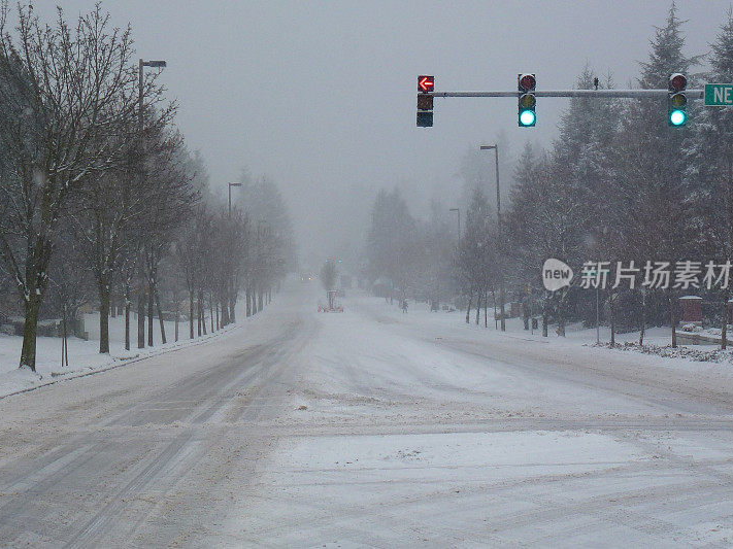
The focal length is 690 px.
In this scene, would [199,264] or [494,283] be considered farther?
[494,283]

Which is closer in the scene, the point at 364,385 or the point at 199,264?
the point at 364,385

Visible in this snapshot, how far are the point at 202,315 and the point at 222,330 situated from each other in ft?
19.5

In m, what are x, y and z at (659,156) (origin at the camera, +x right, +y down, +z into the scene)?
(17.41, -7.05, 41.42)

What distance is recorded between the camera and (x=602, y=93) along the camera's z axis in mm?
13898

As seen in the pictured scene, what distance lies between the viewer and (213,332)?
49131 mm

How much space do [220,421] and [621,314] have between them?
3487 cm

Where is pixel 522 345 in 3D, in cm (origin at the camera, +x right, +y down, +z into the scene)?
(718, 328, 3205)

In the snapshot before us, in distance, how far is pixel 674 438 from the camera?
10043mm

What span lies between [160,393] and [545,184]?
31.6m

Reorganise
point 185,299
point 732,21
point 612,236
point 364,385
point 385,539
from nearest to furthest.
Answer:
point 385,539 < point 364,385 < point 612,236 < point 732,21 < point 185,299

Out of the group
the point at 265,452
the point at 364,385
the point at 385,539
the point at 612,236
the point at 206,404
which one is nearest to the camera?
the point at 385,539

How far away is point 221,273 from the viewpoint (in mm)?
48763

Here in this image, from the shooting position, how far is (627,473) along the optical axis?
7.96 metres

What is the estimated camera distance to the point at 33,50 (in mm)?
19785

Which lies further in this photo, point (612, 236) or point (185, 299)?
point (185, 299)

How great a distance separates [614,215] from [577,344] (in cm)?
1436

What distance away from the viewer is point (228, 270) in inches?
2007

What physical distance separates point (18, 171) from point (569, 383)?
52.3 ft

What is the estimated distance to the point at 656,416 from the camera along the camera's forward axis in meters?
12.0

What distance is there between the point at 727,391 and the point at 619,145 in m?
31.5

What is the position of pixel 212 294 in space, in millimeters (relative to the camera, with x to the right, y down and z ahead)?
(-12585, 1606, 56644)

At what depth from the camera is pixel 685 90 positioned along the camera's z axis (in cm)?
1453
